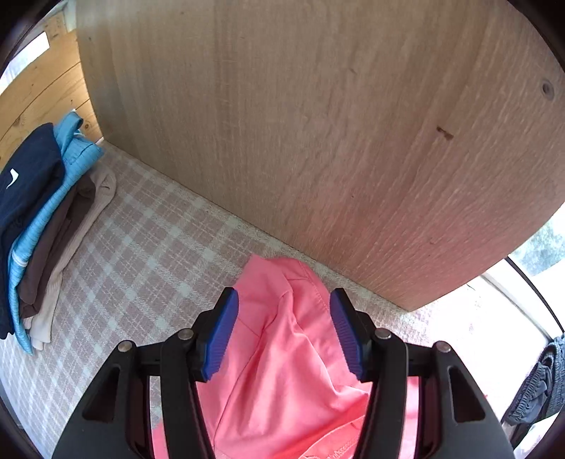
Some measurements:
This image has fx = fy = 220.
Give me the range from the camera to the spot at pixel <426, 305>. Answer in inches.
Around 6.7in.
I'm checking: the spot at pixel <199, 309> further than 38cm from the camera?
No.
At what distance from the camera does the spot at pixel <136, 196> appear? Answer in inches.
I'd say 8.4in.
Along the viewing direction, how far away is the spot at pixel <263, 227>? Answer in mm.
197mm from the camera.
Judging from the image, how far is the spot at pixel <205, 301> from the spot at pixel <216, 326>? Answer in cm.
I'd say 9.8cm.
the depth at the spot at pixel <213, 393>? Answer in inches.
Depth: 5.2in.
